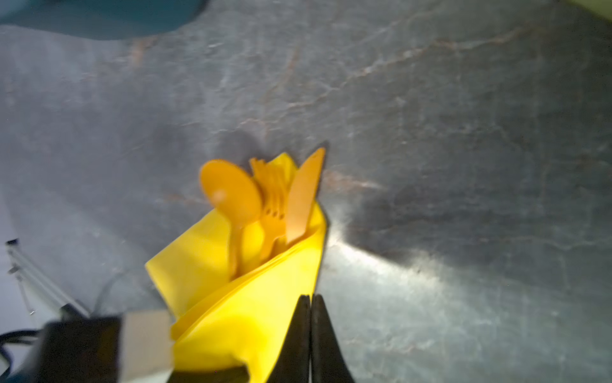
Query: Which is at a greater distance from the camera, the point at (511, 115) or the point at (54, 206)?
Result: The point at (54, 206).
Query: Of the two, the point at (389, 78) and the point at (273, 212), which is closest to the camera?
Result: The point at (389, 78).
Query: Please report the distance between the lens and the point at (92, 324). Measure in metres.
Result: Approx. 0.092 m.
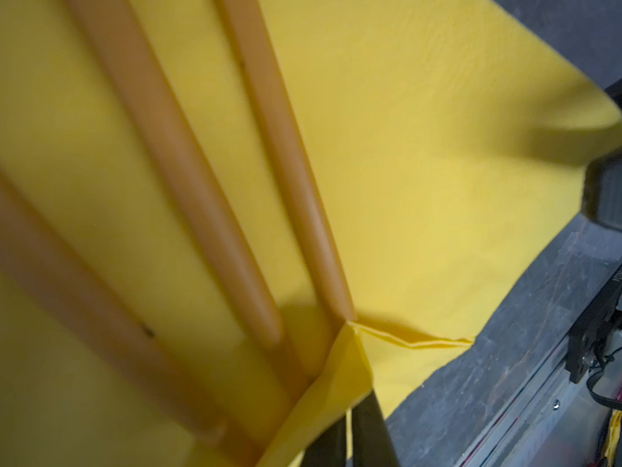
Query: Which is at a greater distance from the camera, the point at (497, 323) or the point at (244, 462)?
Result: The point at (497, 323).
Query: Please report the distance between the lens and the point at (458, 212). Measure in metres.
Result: Approx. 0.092 m.
